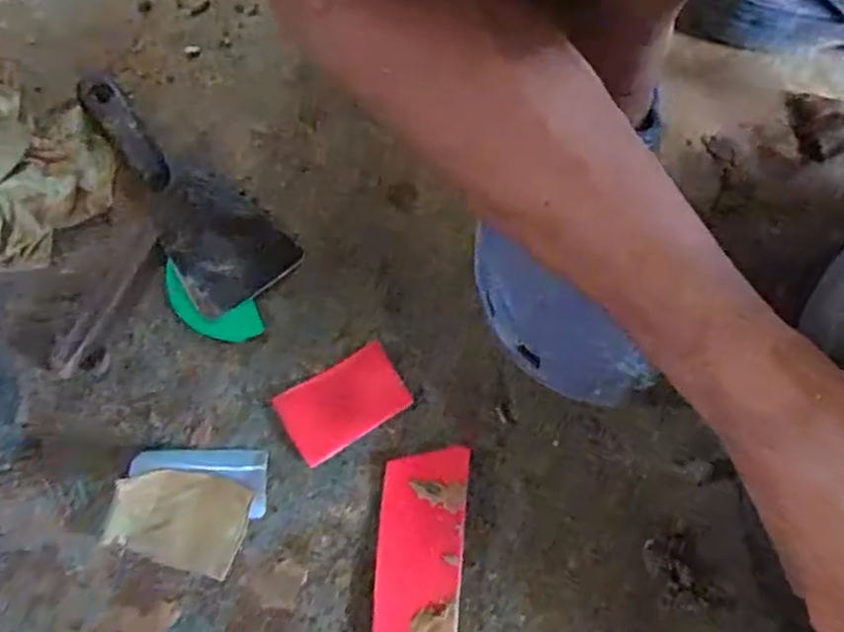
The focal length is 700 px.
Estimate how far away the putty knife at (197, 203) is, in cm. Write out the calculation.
Edges: (78, 82), (278, 282)
Real size across the line of sight ≈ 18.4 cm
Size in the image = √((278 - 78)² + (282 - 82)²) = 283 px
Distance from the camera = focal length · real size / size in the image = 700 · 18.4 / 283 = 45.5 cm
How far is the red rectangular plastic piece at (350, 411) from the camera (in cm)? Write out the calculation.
Edges: (288, 437), (397, 371)
Real size across the line of sight ≈ 7.7 cm
Size in the image = √((397 - 288)² + (437 - 371)²) = 127 px
Distance from the camera = focal length · real size / size in the image = 700 · 7.7 / 127 = 42.4 cm
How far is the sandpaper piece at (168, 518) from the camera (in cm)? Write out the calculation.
Edges: (113, 497), (245, 534)
Real size across the line of sight ≈ 7.6 cm
Size in the image = √((245 - 113)² + (534 - 497)²) = 137 px
Distance from the camera = focal length · real size / size in the image = 700 · 7.6 / 137 = 38.8 cm
